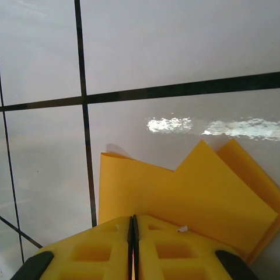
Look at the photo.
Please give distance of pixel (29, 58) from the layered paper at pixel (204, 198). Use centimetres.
Close to 12.5 centimetres.
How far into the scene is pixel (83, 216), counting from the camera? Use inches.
It's about 4.7 inches away.
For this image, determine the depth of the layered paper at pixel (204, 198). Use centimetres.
Approximately 7.4 centimetres.
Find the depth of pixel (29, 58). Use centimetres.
The depth is 13.4 centimetres.
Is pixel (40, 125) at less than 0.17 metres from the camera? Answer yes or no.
yes
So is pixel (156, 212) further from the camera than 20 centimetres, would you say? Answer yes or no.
no
